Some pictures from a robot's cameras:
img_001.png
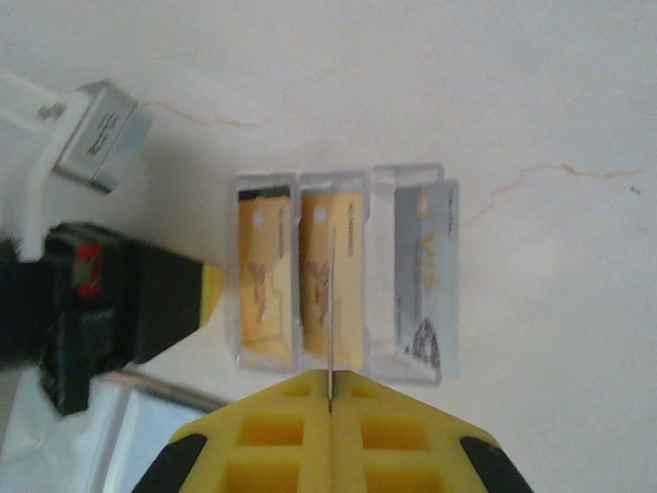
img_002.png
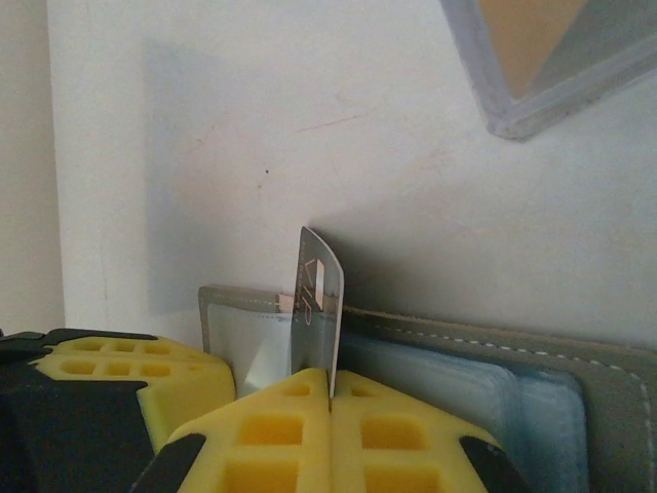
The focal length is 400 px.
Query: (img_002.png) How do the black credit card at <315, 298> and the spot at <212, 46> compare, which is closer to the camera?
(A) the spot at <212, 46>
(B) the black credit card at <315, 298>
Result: (B)
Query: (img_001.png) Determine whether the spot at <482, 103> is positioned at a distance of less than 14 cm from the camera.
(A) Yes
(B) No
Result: (B)
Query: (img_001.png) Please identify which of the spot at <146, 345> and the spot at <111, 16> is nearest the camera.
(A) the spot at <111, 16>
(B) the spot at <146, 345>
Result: (B)
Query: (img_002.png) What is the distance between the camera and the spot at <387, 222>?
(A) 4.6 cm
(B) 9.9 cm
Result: (B)
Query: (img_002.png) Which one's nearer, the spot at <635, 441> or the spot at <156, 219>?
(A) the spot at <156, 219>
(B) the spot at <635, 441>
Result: (B)
